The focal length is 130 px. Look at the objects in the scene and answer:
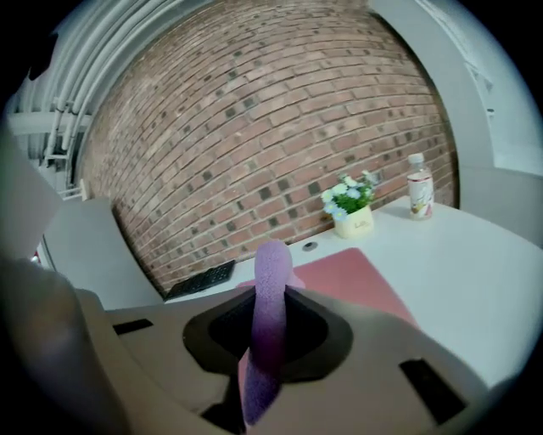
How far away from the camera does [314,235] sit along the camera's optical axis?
49.5cm

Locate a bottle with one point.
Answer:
(417,196)

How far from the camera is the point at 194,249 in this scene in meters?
0.591

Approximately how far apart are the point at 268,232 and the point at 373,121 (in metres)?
0.645

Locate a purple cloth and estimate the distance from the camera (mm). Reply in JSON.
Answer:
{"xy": [268, 323], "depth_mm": 81}

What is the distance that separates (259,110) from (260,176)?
26.0 cm

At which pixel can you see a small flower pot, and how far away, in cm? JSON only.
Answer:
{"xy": [351, 212], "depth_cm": 34.5}

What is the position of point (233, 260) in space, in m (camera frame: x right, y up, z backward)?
(-0.169, -0.173, -0.549)

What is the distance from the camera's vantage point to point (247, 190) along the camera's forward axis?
19.18 inches

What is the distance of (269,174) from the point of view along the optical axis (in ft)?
1.520

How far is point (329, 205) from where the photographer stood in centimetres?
34.0

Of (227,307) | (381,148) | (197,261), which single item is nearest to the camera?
(227,307)

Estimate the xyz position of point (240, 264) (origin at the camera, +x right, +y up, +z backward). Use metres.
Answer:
(-0.138, -0.192, -0.548)

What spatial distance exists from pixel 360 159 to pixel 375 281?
44.5 cm

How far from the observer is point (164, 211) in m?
0.544

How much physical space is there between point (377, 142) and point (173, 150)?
0.876m

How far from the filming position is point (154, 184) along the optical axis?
505mm

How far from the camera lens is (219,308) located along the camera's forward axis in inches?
2.40

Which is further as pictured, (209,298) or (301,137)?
(301,137)

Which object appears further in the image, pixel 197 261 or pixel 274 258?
pixel 197 261
